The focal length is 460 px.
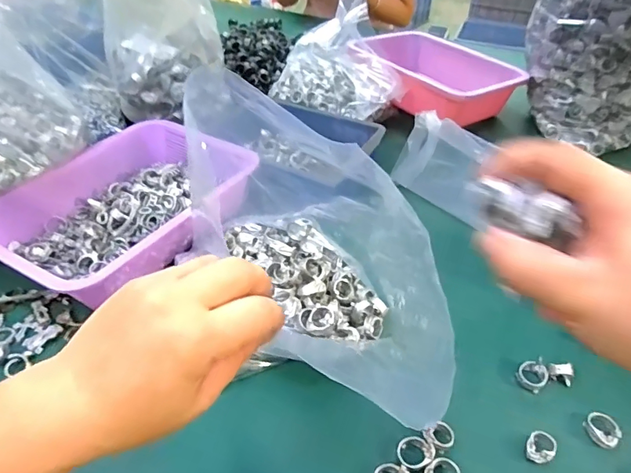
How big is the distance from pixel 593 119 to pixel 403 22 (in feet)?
2.322

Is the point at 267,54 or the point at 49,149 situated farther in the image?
the point at 267,54

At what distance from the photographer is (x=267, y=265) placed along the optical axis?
0.480 m

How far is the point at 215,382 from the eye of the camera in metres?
0.233

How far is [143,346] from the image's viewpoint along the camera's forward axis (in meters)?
0.203

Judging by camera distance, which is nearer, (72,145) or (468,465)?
(468,465)

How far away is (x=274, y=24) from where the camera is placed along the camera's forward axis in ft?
3.930

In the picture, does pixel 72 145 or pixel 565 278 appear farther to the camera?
pixel 72 145

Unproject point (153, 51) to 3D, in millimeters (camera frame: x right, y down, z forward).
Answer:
(-234, -268, 677)

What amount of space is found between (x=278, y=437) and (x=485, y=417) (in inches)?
7.81

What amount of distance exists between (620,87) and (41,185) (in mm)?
848

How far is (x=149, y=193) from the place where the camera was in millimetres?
616

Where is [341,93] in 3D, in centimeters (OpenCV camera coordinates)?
(4.6, -24.3, 77.5)

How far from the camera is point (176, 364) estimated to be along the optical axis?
203 millimetres

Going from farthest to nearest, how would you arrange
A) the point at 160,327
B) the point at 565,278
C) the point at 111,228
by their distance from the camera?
the point at 111,228, the point at 160,327, the point at 565,278

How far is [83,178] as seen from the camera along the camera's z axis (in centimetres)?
62.0

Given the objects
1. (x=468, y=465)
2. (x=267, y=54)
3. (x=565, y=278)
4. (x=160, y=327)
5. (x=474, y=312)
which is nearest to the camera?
(x=565, y=278)

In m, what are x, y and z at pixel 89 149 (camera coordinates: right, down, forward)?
(-0.305, -0.118, 0.637)

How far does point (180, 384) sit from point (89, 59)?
86.5 cm

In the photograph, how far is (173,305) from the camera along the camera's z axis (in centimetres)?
20.9

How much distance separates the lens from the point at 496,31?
2.393m

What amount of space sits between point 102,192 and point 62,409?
49.8cm

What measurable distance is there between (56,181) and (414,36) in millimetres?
721
